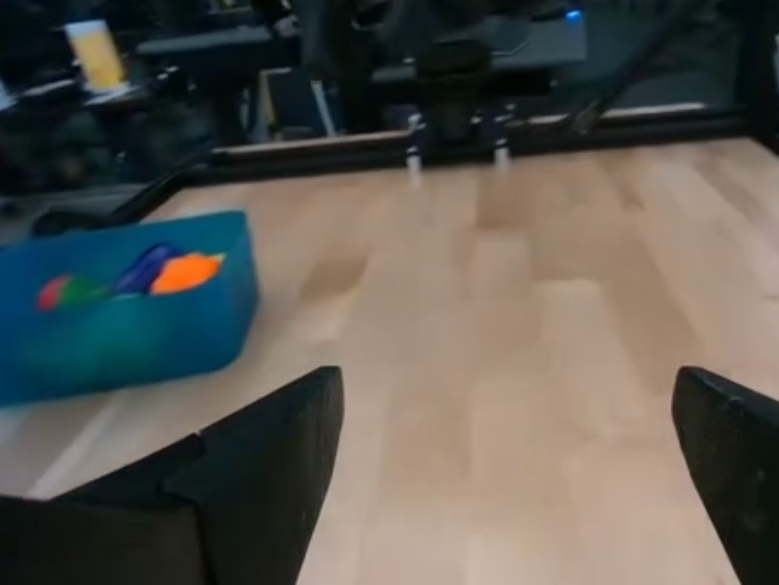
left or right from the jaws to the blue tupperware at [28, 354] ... left
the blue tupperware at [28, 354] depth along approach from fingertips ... 20.4 centimetres
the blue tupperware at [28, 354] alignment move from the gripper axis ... left by 27.3 centimetres / down by 9.0 centimetres
